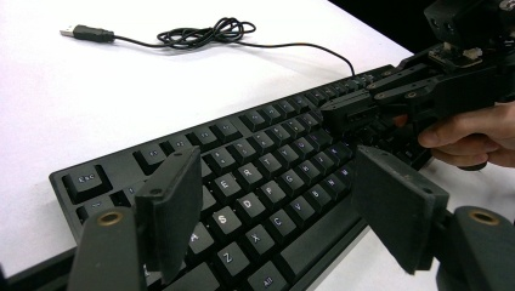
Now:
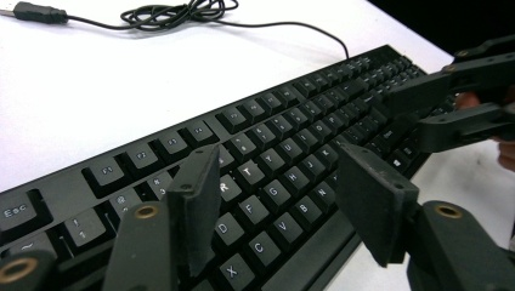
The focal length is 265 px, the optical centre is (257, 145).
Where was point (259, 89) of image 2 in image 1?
[276, 97]
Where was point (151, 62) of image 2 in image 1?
[182, 74]
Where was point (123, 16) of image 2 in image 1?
[159, 36]
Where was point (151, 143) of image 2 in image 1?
[187, 135]
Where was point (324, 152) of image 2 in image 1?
[333, 150]
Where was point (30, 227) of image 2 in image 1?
[98, 191]
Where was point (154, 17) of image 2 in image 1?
[184, 38]
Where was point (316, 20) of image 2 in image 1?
[326, 42]
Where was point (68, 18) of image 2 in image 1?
[115, 38]
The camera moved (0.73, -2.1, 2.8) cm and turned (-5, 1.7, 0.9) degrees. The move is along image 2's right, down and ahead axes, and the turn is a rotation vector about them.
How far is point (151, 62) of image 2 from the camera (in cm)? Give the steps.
In image 1: (182, 74)
Lens distortion: small
Without the rotation = (182, 74) rotated by (5, -1.7, -0.9) degrees = (170, 49)
Parallax in x = 170 - 151 = 19 px
Pixels from centre = 170 - 257 = -87 px
Depth = (focal length · move right - pixels from centre · move ahead) / parallax = (265 · 0.73 - (-87) · 2.8) / 19 = (193.45 - (-243.6)) / 19 = 437.05 / 19 = 23.0 cm
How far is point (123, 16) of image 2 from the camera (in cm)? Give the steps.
In image 1: (159, 36)
Lens distortion: small
Without the rotation = (159, 36) rotated by (5, -1.7, -0.9) degrees = (144, 8)
Parallax in x = 144 - 123 = 21 px
Pixels from centre = 144 - 257 = -113 px
Depth = (focal length · move right - pixels from centre · move ahead) / parallax = (265 · 0.73 - (-113) · 2.8) / 21 = (193.45 - (-316.4)) / 21 = 509.85 / 21 = 24.3 cm
